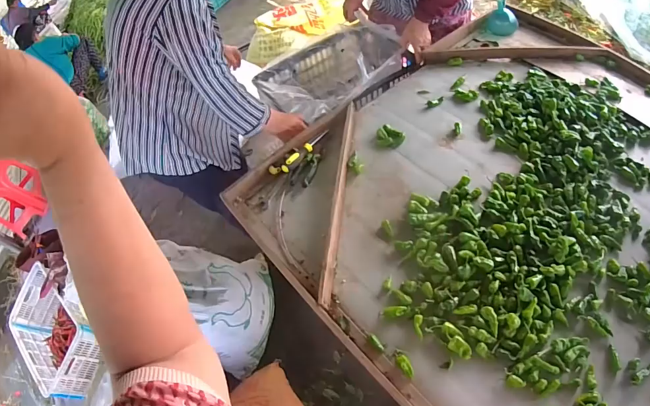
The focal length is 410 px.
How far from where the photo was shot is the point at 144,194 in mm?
2102

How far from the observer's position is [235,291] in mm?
1286

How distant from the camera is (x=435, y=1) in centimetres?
107.6

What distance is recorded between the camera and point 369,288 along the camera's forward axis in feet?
2.629

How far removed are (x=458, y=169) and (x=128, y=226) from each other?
79.6cm

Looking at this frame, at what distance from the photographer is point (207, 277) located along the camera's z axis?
49.13 inches

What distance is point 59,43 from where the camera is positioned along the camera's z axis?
2.238m

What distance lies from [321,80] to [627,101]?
3.391ft

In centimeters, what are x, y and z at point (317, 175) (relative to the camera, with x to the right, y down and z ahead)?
(-1.8, -6.7, 100.2)

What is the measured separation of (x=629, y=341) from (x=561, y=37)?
104.1 centimetres

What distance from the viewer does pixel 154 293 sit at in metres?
0.293

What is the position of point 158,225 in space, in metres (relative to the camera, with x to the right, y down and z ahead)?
(-0.830, 0.093, 1.893)

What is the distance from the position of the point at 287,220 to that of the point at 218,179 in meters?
0.342

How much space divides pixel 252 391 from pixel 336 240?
2.298ft

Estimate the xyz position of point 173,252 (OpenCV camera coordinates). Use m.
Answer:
(-0.512, 0.156, 1.292)

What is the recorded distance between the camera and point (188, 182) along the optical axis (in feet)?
3.889

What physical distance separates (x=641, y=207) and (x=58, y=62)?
3246mm

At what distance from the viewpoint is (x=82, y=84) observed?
254.2 cm
